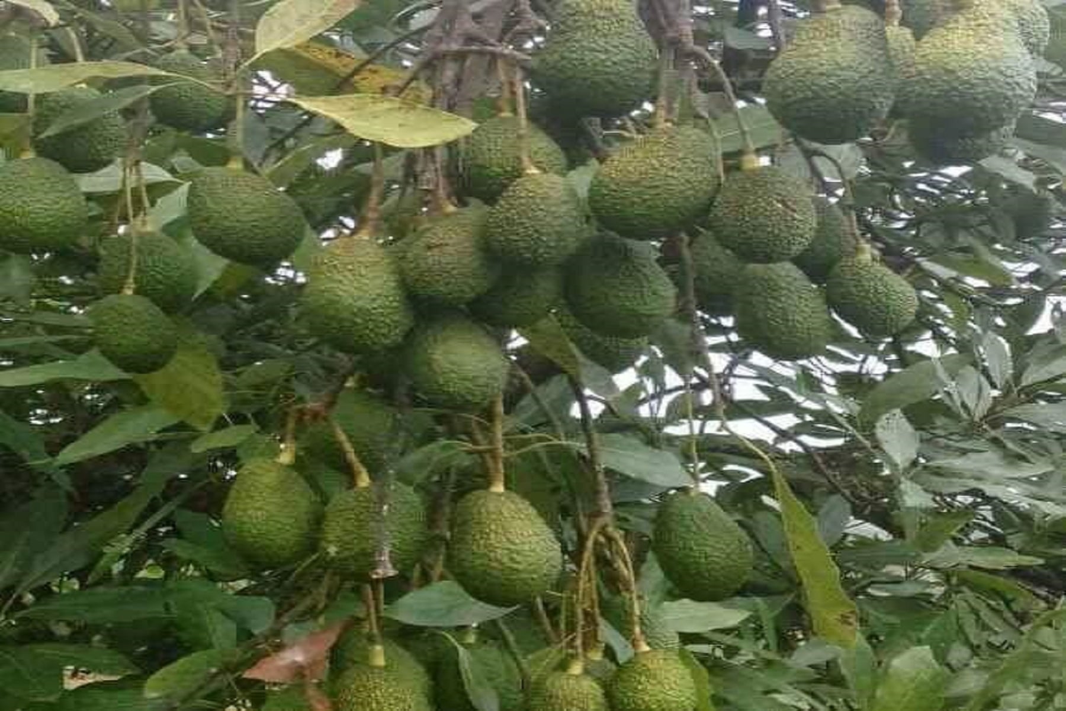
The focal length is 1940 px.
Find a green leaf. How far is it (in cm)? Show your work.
Location: (388, 119)
Edges: (290, 98), (469, 132)
Size in pixels = √((469 - 290)² + (132 - 98)²) = 182 px
True size ≈ 12.0 cm
Depth = focal length · true size / size in pixels = 1940 · 12.0 / 182 = 127.9 cm
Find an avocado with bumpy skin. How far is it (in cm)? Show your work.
Location: (655, 183)
Edges: (597, 218), (714, 148)
Size in pixels = √((714 - 597)² + (218 - 148)²) = 136 px
True size ≈ 9.2 cm
Depth = focal length · true size / size in pixels = 1940 · 9.2 / 136 = 131.2 cm
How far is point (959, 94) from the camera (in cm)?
124.5
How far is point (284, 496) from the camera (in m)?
1.344
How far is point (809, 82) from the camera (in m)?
1.272
